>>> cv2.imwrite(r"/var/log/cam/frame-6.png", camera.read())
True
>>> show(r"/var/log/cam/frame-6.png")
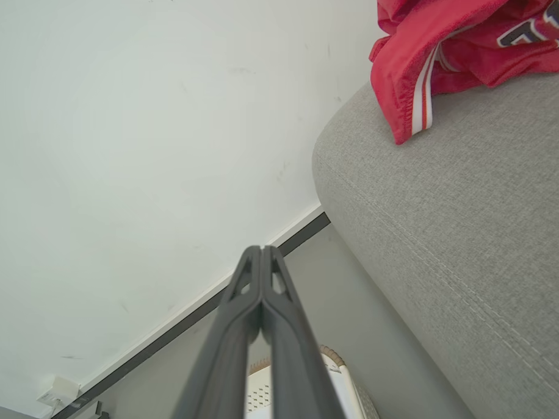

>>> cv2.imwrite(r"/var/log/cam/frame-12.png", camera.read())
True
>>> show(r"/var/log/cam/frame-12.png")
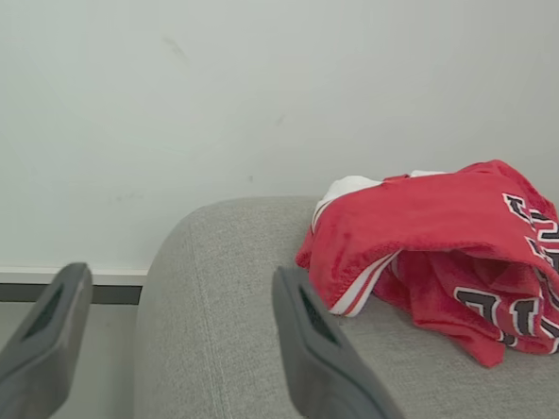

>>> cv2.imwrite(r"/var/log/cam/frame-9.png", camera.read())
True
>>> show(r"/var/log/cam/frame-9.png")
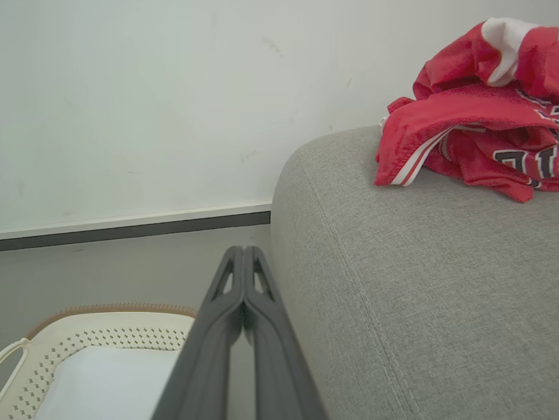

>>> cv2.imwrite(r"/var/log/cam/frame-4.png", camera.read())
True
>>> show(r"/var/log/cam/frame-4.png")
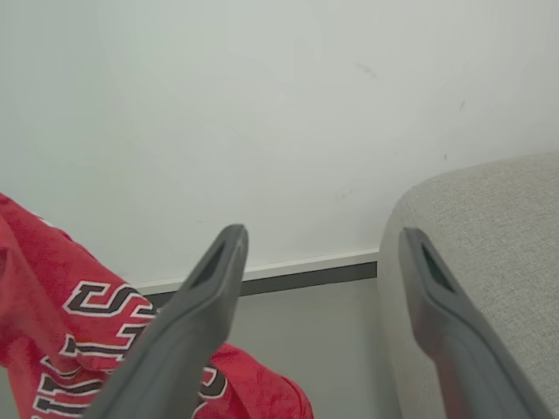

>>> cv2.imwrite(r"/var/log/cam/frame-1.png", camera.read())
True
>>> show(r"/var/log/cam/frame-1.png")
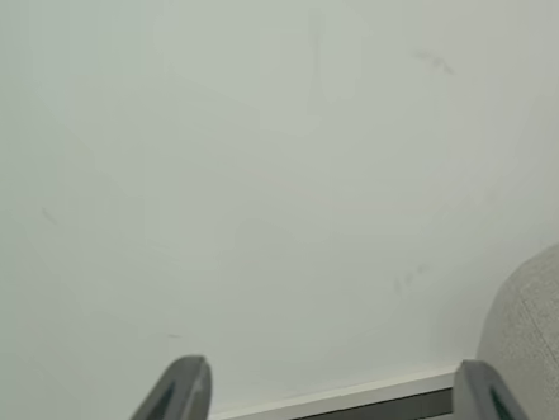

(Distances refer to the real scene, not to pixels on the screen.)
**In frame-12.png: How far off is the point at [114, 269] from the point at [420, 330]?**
0.567 meters

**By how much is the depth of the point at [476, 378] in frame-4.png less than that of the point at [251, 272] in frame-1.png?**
0.651 meters

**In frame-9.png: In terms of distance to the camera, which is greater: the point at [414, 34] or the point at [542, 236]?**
the point at [414, 34]

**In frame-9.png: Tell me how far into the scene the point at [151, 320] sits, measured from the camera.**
0.438 meters

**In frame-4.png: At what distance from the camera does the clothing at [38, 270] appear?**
0.229 meters

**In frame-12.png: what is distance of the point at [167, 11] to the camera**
0.582 meters

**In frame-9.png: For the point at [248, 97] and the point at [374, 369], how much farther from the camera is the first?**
0.450 meters

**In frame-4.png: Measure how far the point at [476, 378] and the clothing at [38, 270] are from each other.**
0.237 meters

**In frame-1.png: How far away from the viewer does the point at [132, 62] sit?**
0.643 meters

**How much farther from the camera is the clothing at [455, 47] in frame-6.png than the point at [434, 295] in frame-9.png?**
0.035 meters

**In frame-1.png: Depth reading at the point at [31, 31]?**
0.639 meters

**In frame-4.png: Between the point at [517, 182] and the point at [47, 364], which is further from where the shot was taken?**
the point at [517, 182]

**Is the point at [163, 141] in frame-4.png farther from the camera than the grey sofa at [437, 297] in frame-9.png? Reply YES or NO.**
YES

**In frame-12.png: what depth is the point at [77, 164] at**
0.636 meters

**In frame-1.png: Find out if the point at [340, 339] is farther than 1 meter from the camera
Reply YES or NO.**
NO

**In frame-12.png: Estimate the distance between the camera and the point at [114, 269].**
0.735 meters

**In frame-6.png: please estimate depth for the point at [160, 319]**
0.837 meters

